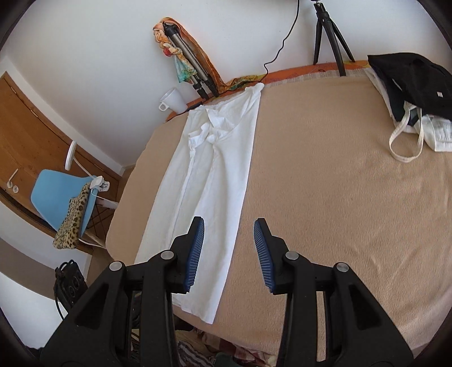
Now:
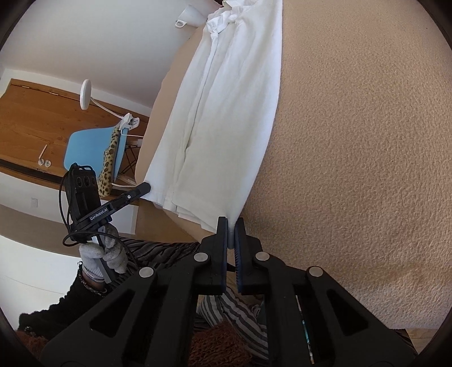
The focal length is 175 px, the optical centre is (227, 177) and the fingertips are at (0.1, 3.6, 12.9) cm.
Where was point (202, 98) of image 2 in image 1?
[182, 211]
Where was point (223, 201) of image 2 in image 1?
[201, 304]
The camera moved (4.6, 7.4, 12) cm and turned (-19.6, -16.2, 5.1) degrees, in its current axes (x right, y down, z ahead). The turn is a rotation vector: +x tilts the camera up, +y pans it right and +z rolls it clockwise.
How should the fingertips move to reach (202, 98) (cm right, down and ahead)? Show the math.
In image 1: (182, 211)
Lens distortion: too large to triangulate
Estimated depth ≈ 22.2 cm
Right of the camera ≈ -3.3 cm
Down from the camera ≈ -10.9 cm
From the fingertips = (right, down, depth) - fingertips = (-3.3, -10.9, 22.2) - (0.1, 3.6, 12.9) = (-3.4, -14.5, 9.3) cm
Would the fingertips close on that exact spot? no
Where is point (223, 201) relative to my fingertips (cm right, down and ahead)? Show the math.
In image 1: (201, 304)
Lens distortion: too large to triangulate
Estimated depth ≈ 15.0 cm
Right of the camera = (x - centre x) * depth / focal length = (223 - 227) * 15.0 / 175 = -0.3 cm
Down from the camera = (y - centre y) * depth / focal length = (201 - 177) * 15.0 / 175 = 2.1 cm
From the fingertips = (right, down, depth) - fingertips = (-0.3, 2.1, 15.0) - (0.1, 3.6, 12.9) = (-0.4, -1.5, 2.1) cm
Would the fingertips close on that exact spot? no
